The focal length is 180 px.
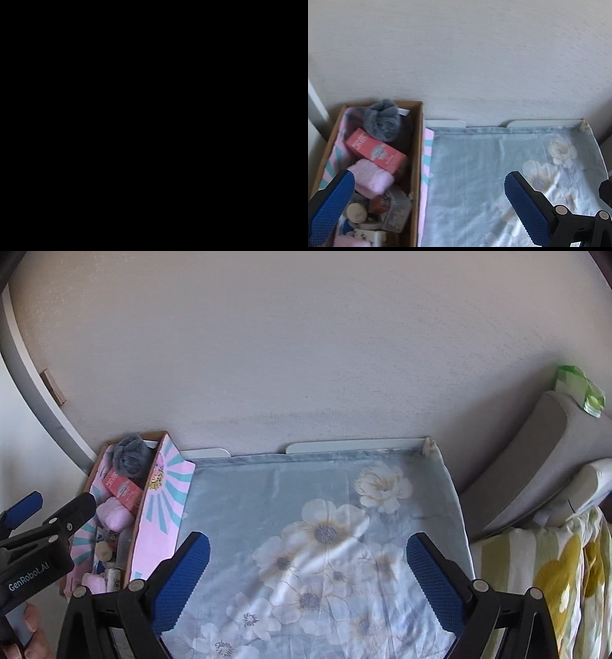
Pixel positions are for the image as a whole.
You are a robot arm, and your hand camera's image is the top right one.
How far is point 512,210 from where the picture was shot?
1.101ft

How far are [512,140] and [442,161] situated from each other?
18.6cm

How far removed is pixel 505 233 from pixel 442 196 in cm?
15.5

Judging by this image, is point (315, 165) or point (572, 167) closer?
point (315, 165)

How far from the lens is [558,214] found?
6.4 centimetres

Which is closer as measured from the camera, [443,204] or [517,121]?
[443,204]

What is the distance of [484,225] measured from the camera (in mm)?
312

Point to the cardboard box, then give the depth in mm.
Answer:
(417, 176), 264 mm

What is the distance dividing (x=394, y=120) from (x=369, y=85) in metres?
0.105

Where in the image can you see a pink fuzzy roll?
[372, 176]

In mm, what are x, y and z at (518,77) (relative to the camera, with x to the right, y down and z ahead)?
(116, -90, 329)

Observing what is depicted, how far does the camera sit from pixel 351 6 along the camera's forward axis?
19.7cm

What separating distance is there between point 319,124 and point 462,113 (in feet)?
1.051

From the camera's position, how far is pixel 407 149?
338 millimetres

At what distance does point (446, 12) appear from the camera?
0.238m

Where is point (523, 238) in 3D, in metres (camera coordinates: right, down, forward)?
(0.142, 0.232, 0.296)

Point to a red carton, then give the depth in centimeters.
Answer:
(377, 153), 28.6 centimeters

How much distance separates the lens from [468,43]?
0.280m

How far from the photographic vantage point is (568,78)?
32.3 centimetres

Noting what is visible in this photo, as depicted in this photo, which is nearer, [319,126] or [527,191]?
[527,191]

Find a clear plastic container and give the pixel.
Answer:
(398,210)
